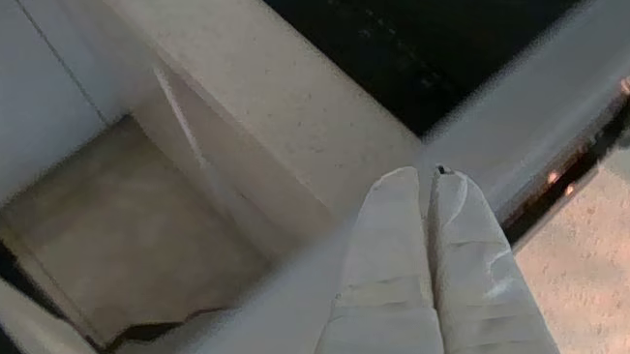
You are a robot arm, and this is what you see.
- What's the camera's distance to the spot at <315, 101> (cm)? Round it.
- Around 54 cm.
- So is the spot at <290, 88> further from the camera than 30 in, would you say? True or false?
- False.
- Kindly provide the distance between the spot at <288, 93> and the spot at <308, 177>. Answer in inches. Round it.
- Around 3 in.
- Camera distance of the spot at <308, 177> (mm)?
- Around 510 mm.
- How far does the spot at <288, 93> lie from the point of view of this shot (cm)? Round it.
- Around 54 cm.
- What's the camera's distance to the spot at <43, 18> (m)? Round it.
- Around 1.11 m.
